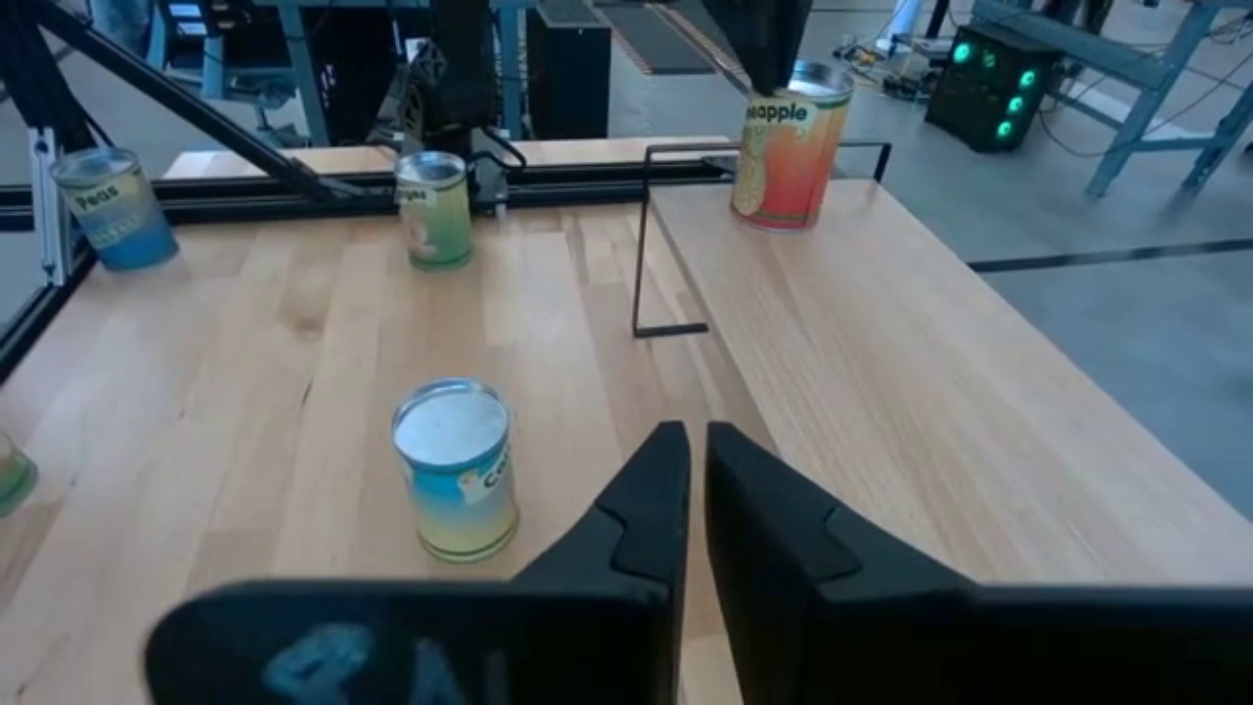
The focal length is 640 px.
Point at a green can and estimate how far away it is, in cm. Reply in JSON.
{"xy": [433, 198], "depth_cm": 60.0}
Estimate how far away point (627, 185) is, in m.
0.791
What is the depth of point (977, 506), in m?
0.279
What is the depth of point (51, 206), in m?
0.586
